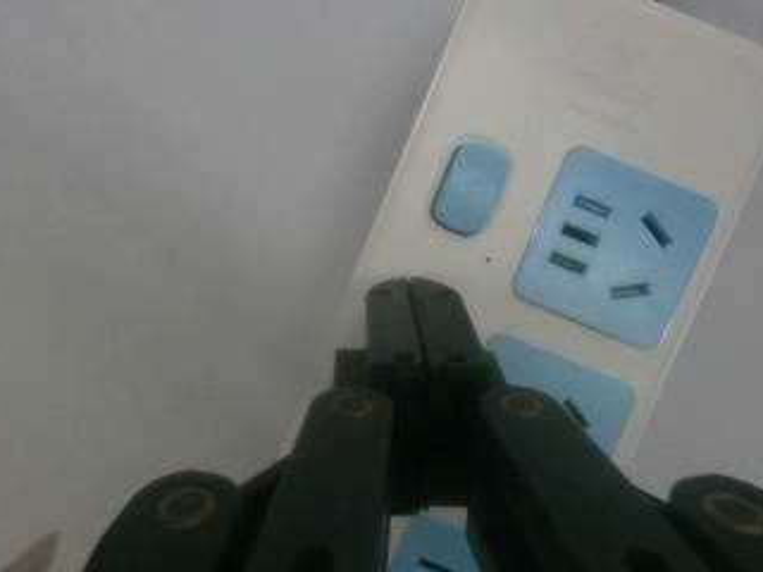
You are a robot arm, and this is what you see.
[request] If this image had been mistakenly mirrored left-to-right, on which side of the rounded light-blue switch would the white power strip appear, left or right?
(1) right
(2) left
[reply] (2) left
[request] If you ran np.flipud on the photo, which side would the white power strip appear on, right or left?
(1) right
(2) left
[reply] (1) right
